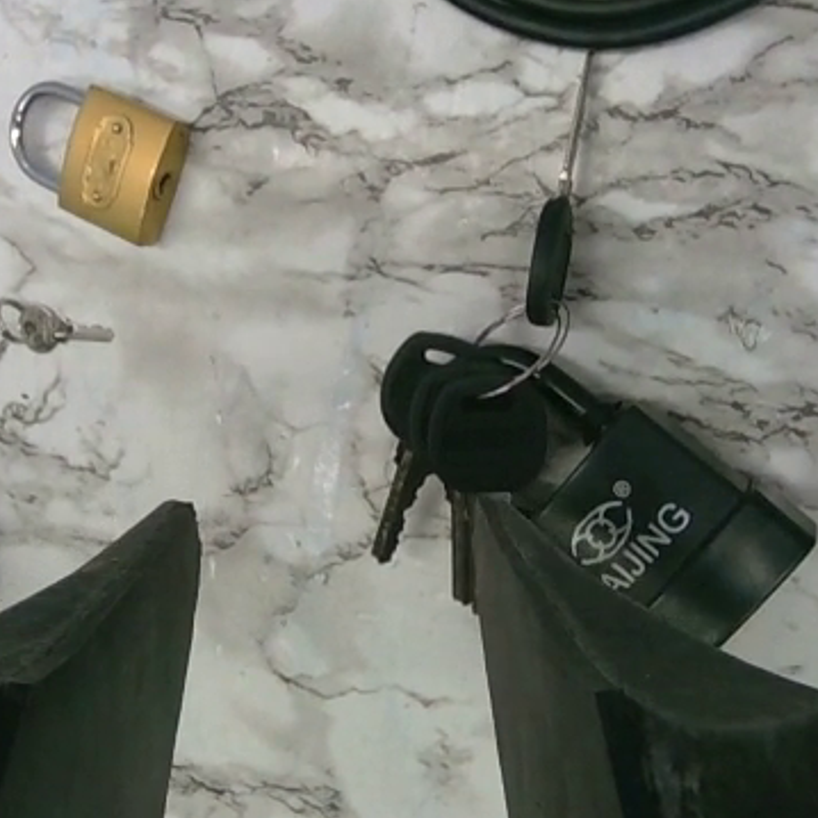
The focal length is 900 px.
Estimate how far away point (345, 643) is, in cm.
25.7
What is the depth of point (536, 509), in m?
0.208
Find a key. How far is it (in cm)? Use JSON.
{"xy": [557, 219], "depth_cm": 19.8}
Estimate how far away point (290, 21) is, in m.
0.235
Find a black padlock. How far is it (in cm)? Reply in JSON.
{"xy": [677, 532], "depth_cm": 19.0}
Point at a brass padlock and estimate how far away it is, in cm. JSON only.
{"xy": [117, 183], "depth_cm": 24.8}
